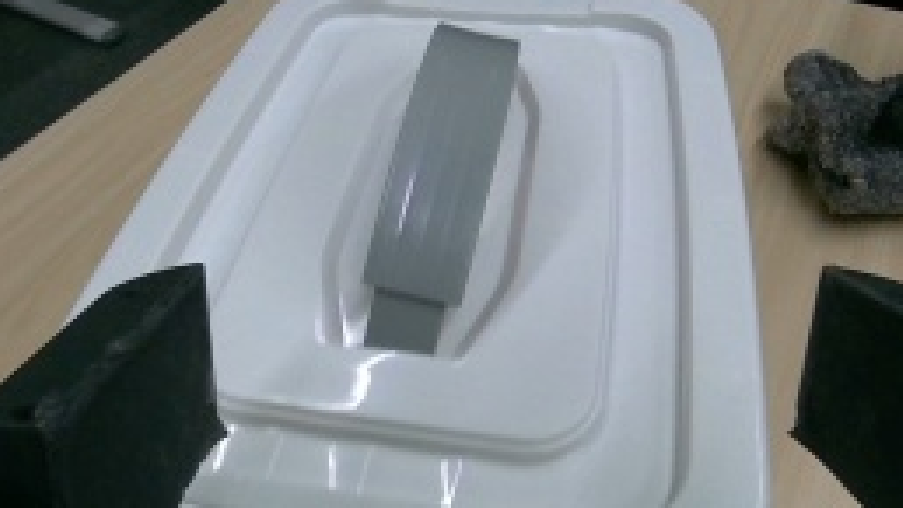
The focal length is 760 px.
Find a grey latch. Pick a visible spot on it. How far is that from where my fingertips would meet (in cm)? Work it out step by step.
Where the fingertips would meet: at (505, 306), depth ≈ 11.4 cm
Grey latch: at (428, 225), depth ≈ 17.9 cm
Ahead = object depth − fingertip depth = 17.9 − 11.4 = 6.5 cm
Right of the fingertips ≈ -1.2 cm
Down from the fingertips ≈ -1.5 cm
Distance = √(ahead² + right² + down²) = √(6.5² + (-1.2)² + (-1.5)²) = 6.8 cm
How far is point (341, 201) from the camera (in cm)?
21.8
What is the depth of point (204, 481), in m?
0.164
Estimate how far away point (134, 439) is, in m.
0.077
